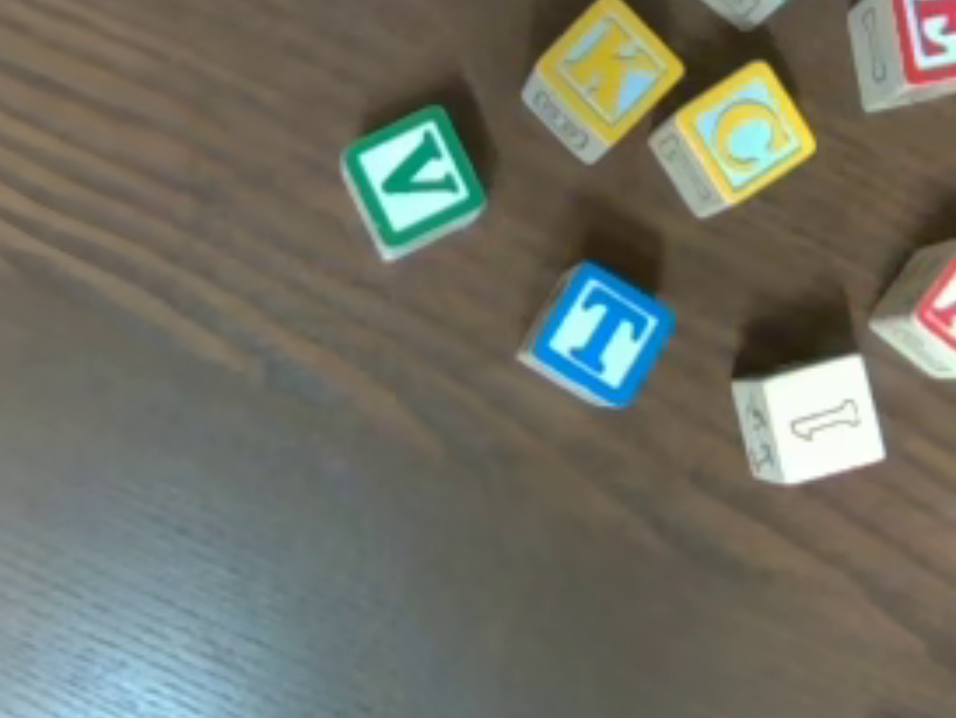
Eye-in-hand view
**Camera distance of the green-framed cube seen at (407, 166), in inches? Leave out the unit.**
12

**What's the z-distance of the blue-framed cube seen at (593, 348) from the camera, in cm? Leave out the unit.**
31

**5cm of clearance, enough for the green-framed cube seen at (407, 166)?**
Yep.

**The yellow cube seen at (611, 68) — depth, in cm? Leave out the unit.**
30

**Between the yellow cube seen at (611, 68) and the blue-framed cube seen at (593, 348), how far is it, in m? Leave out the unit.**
0.07

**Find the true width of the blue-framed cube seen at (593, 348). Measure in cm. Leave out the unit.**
3

